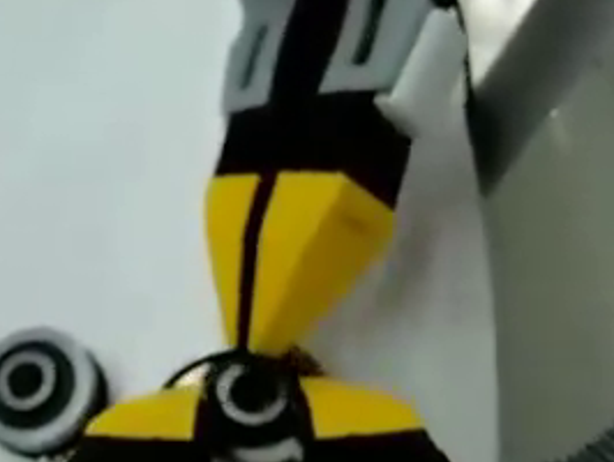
### Hey, which is nearer the camera, point x=462, y=317 or the small metal wheel located at x=252, y=416? Tell me briefly.
The small metal wheel located at x=252, y=416 is closer to the camera.

### Where along the depth axis is point x=261, y=373, counting from the camera (mm)? Tell me briefly.
Point x=261, y=373 sits about 131 mm away.

### Distance of point x=400, y=421 from the lens (mm)? Tell me briefly.
95 mm.

### does point x=137, y=416 sit closer to the lens than point x=102, y=132 does
Return a boolean.
True

### Which sits in front relative to the camera, point x=395, y=72 or point x=405, y=195? Tell me briefly.
Point x=395, y=72 is closest.

### How much is the distance from the small metal wheel located at x=252, y=416 to point x=400, y=421 (mm)? Tell me briefly.
approx 45 mm

### Find the real distance, not the image one, between point x=462, y=317 and point x=102, y=132. Answer in mm. Tell me briefly.
Just about 193 mm.

### Roughly how far is point x=395, y=72 from point x=137, y=416 in the actual scene (mm)? Tell me briefly.
That's roughly 97 mm.

